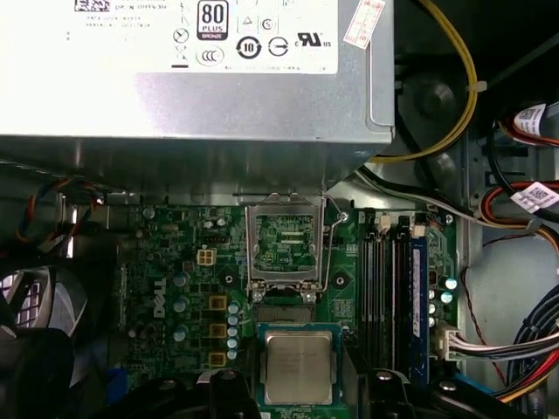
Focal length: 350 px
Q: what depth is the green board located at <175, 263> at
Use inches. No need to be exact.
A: Maybe 9 inches.
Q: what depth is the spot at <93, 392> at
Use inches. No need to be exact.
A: Maybe 7 inches.
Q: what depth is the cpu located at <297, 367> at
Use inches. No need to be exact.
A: Maybe 6 inches.
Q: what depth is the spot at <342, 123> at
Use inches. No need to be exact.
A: Maybe 4 inches.
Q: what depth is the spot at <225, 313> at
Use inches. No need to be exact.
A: Maybe 9 inches.
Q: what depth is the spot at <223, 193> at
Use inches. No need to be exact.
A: Maybe 9 inches.
